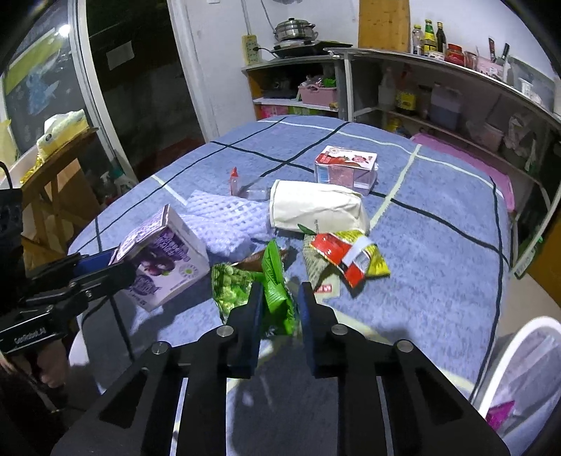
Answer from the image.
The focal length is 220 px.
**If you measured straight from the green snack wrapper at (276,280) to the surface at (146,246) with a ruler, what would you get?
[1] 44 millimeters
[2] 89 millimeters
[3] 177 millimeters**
[2]

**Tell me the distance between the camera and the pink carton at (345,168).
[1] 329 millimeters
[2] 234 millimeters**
[2]

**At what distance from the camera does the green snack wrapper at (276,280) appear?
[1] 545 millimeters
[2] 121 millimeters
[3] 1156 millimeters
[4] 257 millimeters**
[2]

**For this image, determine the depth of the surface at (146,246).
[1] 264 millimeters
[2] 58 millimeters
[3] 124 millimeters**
[3]

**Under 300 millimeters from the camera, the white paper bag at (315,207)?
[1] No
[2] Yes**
[2]

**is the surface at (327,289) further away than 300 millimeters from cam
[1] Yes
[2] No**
[2]

